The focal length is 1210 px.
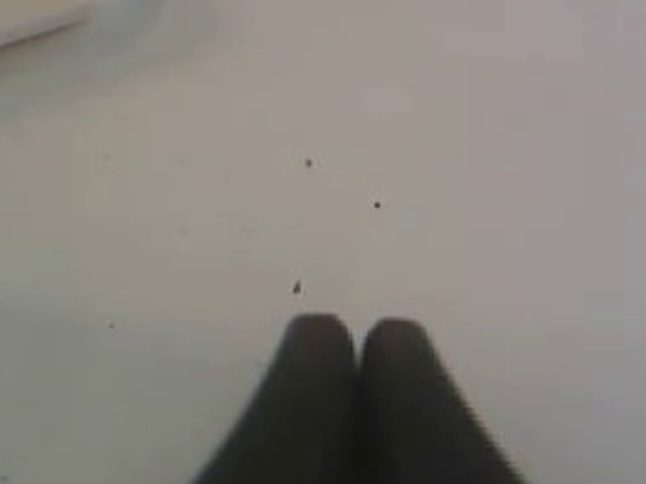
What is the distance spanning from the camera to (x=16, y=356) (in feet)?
0.93

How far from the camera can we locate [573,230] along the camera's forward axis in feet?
1.09

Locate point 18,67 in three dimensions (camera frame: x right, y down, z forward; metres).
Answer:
(-0.092, -0.053, 0.366)

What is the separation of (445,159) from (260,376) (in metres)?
0.10

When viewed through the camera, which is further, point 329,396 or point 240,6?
point 240,6

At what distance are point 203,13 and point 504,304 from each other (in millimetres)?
154

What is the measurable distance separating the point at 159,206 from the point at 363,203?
0.06 m

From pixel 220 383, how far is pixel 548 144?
134 mm

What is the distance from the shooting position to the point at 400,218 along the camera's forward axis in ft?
1.09

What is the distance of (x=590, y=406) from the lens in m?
0.29

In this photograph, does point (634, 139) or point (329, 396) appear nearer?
point (329, 396)

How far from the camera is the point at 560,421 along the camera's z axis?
0.28m

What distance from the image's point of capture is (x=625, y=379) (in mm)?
295

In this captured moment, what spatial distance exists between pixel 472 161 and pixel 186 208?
0.09 m

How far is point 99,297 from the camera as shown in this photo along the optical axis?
30.0cm

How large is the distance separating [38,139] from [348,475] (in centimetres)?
26.8

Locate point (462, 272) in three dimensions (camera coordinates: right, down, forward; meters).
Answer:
(0.036, 0.008, 0.317)

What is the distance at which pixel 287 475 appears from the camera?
3.60 inches

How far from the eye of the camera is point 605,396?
0.952 ft

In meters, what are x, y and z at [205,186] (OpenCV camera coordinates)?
(-0.032, -0.015, 0.334)
